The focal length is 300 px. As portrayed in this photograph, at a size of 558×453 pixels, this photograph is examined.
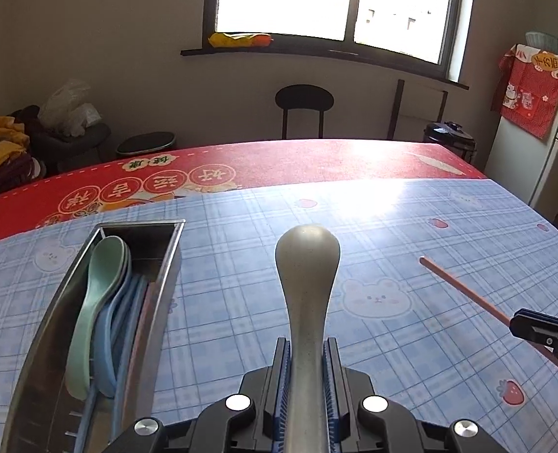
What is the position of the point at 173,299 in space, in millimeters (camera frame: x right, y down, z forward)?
(-91, 60, 239)

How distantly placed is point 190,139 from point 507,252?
3.895 ft

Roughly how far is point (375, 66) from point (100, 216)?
1.377 m

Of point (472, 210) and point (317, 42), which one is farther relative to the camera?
point (317, 42)

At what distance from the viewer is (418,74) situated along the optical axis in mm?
1333

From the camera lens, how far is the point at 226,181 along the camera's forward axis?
431 mm

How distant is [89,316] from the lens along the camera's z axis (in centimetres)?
18.4

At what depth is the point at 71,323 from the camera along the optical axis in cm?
19.1

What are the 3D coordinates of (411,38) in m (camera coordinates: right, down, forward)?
(0.709, -1.111, 1.355)

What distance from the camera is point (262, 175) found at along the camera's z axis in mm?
451

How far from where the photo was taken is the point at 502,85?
4.476 feet

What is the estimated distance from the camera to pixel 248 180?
1.428 feet

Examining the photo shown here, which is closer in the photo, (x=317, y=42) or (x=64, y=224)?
(x=64, y=224)

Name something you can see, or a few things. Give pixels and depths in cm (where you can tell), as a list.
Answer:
- steel utensil tray (39, 383)
- beige spoon (307, 286): 13.7 cm
- black stool (303, 103): 119.6 cm
- green spoon (95, 305): 19.3 cm
- pink chopstick (464, 286)
- blue plaid cloth (405, 247): 31.6 cm

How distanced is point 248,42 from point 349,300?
1.155 m

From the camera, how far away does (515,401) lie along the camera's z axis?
152mm

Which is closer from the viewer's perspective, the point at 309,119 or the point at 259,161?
the point at 259,161

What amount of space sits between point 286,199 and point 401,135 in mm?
1383
